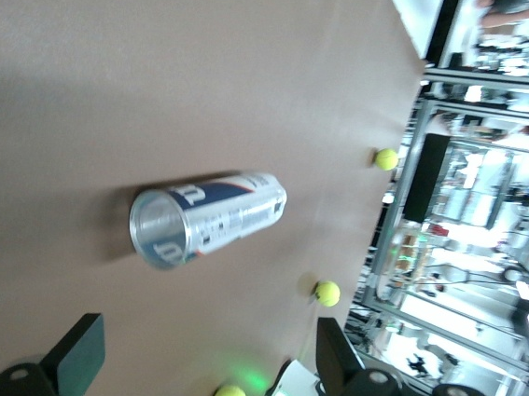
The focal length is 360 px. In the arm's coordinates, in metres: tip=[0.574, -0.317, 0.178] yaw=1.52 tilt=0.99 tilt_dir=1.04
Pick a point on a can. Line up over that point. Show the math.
Can: pixel (179, 224)
Spot straight below the gripper: (13, 219)
Gap right in the picture ≈ 0.112 m
Gap up in the picture ≈ -0.041 m
Picture right, in the arm's axes = (cos(yaw), sin(yaw)) = (cos(1.52), sin(1.52)) = (0.051, 0.999)
Picture up, in the arm's axes = (-sin(yaw), cos(yaw)) = (-0.999, 0.051)
Move = gap right · picture right + gap up · picture up = 0.112 · (0.051, 0.999) + (-0.041) · (-0.999, 0.051) = (0.047, 0.110) m
New position = tip + move = (0.574, -0.317) + (0.047, 0.110) = (0.621, -0.207) m
Distance to move = √(0.047² + 0.110²) = 0.120 m
Lined up already (within 0.02 m)? 0.120 ≥ 0.02, so no
